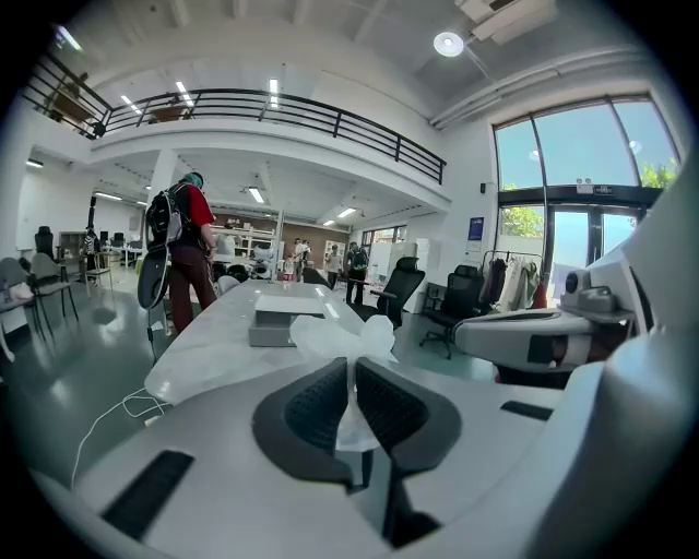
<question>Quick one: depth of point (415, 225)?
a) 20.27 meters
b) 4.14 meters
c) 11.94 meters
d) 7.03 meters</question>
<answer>b</answer>
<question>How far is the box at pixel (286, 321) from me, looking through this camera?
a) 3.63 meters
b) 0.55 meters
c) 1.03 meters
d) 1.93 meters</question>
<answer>b</answer>
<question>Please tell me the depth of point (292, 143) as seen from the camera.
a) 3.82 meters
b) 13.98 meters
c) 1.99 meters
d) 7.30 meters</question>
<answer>c</answer>
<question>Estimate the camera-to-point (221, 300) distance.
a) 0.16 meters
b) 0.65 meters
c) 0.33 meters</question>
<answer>b</answer>
